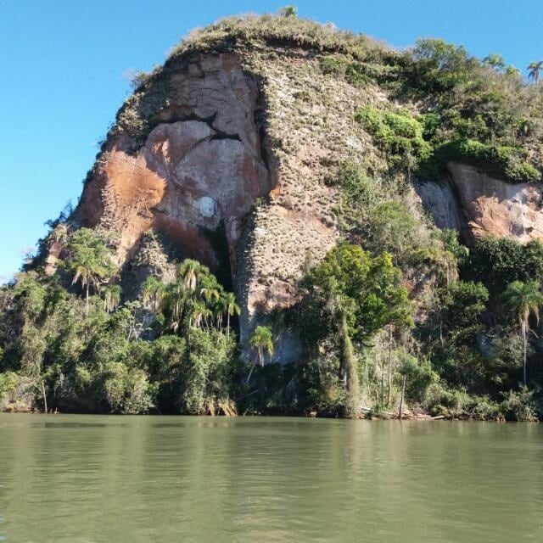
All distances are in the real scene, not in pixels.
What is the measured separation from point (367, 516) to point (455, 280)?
39882 millimetres

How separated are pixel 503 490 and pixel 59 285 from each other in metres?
46.3

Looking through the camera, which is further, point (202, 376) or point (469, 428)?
point (202, 376)

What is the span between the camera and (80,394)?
1703 inches

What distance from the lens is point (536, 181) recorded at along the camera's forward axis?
50.8 m

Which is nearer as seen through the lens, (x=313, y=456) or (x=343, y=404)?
(x=313, y=456)

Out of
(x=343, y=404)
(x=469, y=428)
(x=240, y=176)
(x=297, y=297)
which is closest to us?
(x=469, y=428)

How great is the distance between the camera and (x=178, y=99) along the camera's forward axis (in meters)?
57.1

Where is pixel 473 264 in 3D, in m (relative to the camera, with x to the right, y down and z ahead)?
(15.55, -0.55, 48.38)

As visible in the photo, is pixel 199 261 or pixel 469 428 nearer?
pixel 469 428

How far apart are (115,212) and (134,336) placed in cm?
1400

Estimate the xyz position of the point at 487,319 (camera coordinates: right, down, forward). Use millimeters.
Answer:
(15928, 3536, 46438)

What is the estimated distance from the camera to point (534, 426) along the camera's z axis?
108 ft

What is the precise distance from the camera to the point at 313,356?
1586 inches

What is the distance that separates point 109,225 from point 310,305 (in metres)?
24.3

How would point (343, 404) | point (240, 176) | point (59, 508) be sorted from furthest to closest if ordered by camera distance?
point (240, 176) > point (343, 404) > point (59, 508)

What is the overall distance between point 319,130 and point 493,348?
22.7 meters

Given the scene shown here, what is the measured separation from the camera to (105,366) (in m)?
41.8

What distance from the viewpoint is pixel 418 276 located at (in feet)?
154

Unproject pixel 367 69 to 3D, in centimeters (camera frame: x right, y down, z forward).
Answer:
(902, -1896, 5900)

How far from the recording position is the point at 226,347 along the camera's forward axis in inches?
1682

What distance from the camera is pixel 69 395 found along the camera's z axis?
43500 mm

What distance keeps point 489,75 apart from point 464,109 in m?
4.99
